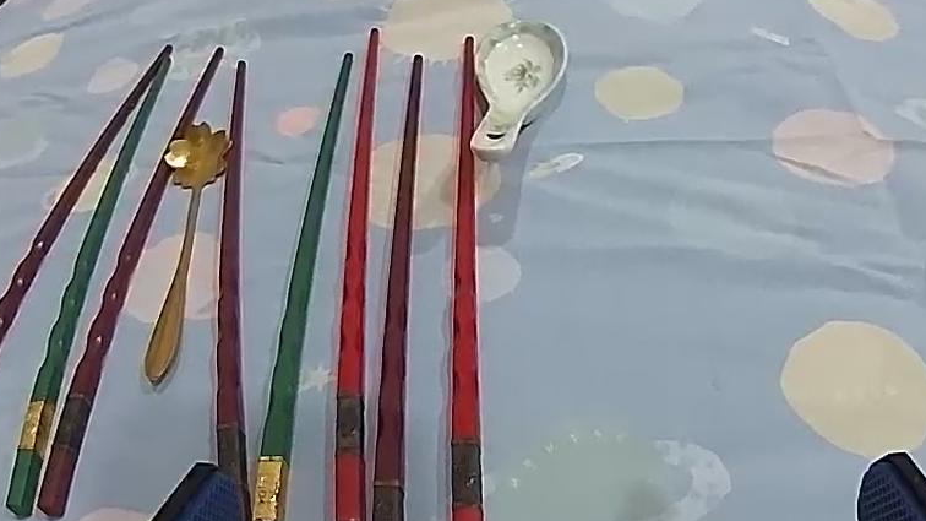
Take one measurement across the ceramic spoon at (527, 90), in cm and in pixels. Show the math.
True size ≈ 3.0 cm
Edges: (480, 88), (554, 92)
Apparent size = √((554 − 480)² + (92 − 88)²) = 74 px
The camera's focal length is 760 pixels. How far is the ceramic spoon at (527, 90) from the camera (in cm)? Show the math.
Distance = focal length × true size / apparent size = 760 × 3.0 / 74 = 30.8 cm
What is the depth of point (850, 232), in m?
0.25
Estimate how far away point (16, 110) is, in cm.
32.0
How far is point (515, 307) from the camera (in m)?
0.23
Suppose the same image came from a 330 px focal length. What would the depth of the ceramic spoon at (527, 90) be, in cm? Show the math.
Distance = focal length × true size / apparent size = 330 × 3.0 / 74 = 13.4 cm
